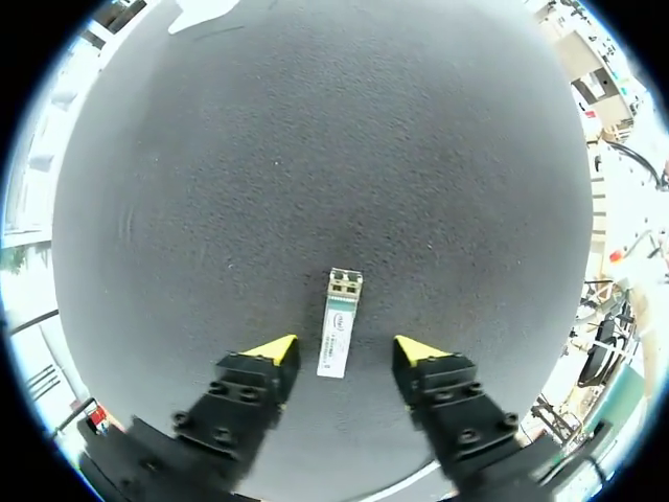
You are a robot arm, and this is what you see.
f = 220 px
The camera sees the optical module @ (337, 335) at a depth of 0.098 m.
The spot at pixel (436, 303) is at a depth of 0.107 m.
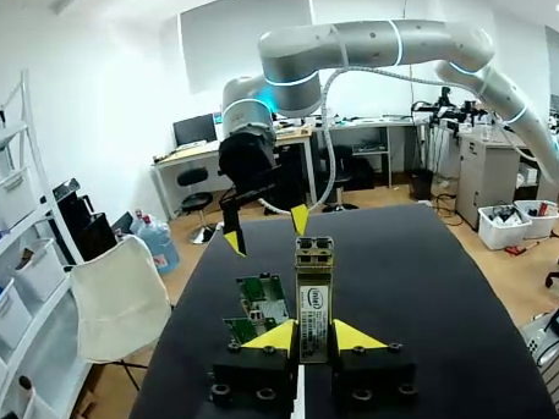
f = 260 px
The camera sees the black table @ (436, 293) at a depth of 0.411 m.
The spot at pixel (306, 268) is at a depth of 0.110 m.
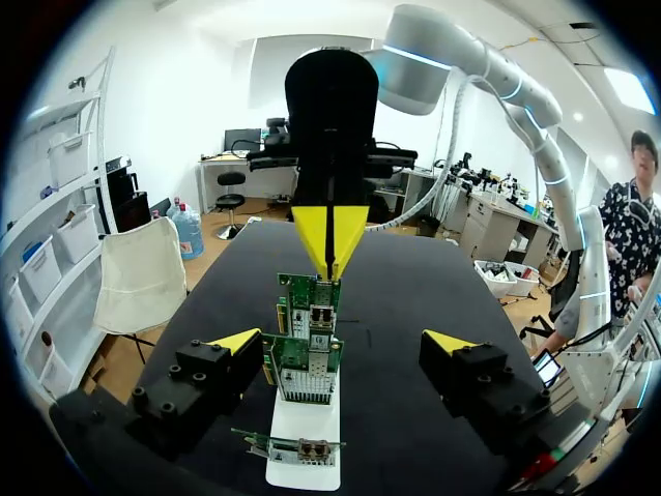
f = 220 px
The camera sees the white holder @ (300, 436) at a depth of 0.180 m.
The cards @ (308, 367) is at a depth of 0.164 m.
